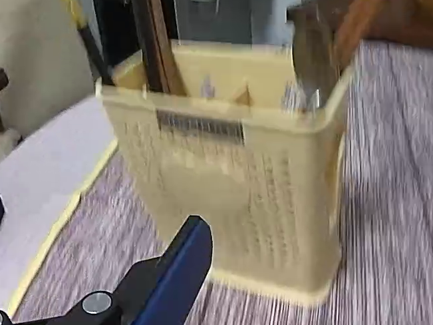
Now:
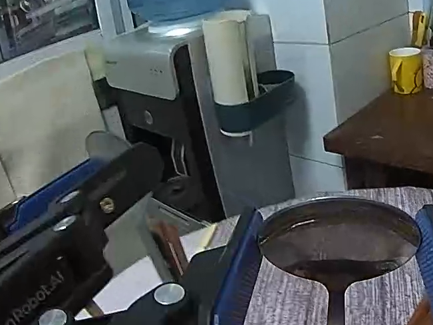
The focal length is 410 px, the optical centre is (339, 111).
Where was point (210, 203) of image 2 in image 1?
hidden
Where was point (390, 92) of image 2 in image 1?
out of view
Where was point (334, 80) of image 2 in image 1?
out of view
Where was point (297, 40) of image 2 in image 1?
out of view
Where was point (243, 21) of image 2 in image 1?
out of view
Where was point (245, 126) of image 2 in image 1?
out of view
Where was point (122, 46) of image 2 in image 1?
out of view
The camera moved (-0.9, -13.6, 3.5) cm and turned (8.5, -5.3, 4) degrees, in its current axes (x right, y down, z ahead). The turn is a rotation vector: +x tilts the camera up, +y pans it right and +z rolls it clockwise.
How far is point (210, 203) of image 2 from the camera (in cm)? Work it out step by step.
Same point in image 1: hidden, so can't triangulate
Estimated depth: about 85.8 cm
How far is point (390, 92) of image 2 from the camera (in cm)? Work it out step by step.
Same point in image 1: out of view, so can't triangulate
Estimated depth: about 106.3 cm
